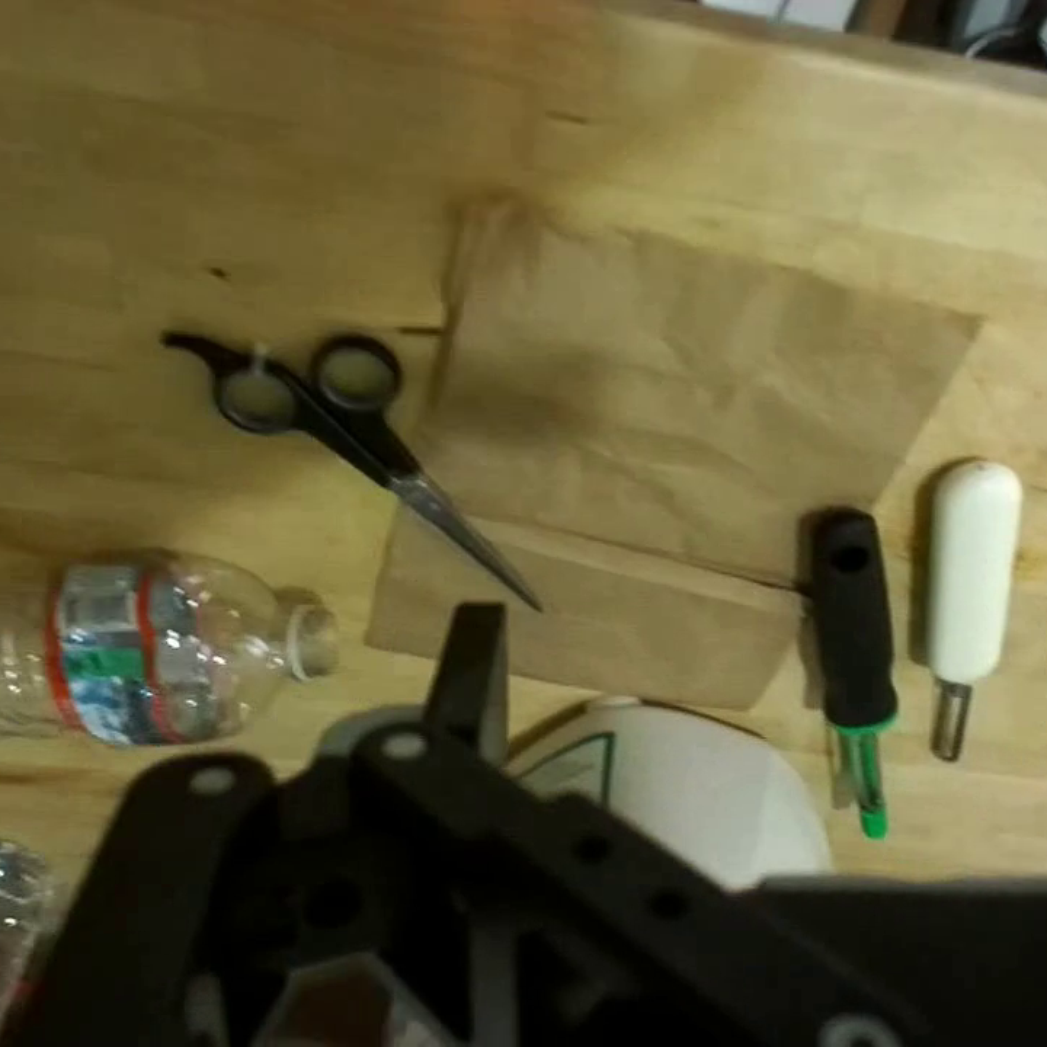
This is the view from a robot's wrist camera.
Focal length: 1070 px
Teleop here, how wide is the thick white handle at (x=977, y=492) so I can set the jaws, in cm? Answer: Approx. 3 centimeters.
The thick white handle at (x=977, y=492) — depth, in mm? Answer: Approx. 369 millimeters.
